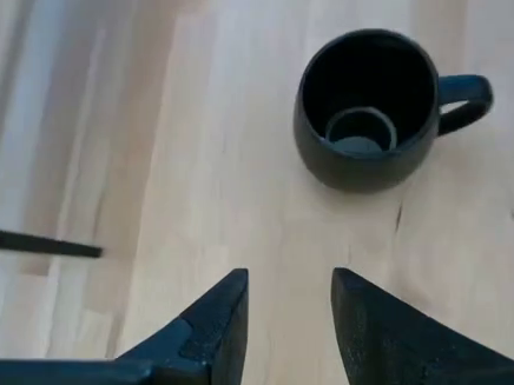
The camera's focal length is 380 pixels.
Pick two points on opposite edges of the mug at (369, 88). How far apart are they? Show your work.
Actual span ≈ 9.8 cm
Edges: (332, 41), (423, 157)
Apparent span = √((423 - 332)² + (157 - 41)²) = 147 px
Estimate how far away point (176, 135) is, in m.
0.381
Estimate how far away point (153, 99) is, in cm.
39.3
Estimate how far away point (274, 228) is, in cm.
34.7
